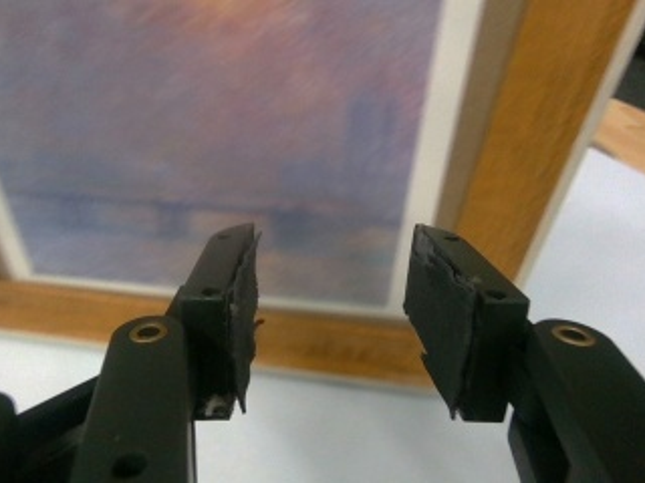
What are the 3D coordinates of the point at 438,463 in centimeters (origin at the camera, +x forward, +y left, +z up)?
(19.1, -4.9, -9.6)

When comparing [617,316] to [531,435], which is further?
[617,316]

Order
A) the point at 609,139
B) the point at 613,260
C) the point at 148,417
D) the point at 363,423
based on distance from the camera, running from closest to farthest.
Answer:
the point at 148,417, the point at 363,423, the point at 613,260, the point at 609,139

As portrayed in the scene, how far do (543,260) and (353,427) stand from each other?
14.3cm

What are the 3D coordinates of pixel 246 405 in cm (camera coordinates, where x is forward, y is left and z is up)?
(19.8, 3.5, -7.5)

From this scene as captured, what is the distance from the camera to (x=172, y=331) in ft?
0.204

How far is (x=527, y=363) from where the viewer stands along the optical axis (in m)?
0.067

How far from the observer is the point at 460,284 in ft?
0.249

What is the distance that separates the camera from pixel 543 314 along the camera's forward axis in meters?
0.235

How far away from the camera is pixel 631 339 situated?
0.757ft

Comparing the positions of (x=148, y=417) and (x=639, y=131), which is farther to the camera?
(x=639, y=131)

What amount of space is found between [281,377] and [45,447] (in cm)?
15.8

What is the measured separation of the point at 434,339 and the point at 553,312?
0.182 m

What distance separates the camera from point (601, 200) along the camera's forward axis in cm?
28.3

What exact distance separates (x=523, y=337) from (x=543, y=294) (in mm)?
192

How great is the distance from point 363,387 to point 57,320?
147 millimetres

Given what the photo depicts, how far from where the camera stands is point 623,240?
0.266 m

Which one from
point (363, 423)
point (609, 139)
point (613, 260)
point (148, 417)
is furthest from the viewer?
point (609, 139)

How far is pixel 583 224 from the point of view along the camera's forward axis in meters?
0.271

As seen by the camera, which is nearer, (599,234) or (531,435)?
(531,435)

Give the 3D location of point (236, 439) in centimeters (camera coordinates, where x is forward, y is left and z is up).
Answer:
(19.0, 3.8, -8.7)

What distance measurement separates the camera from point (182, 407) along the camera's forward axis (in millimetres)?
49
